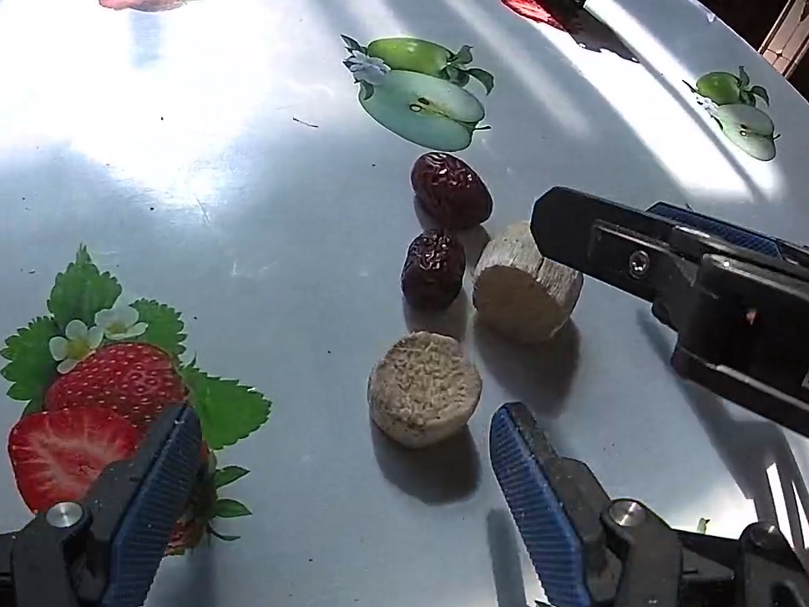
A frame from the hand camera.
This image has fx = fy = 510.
Looking at the dark date at x=434, y=263, how wide is it, in centimeters? 1.9 centimeters
Camera distance of the dark date at x=434, y=263, in centimeters? 15.3 centimeters
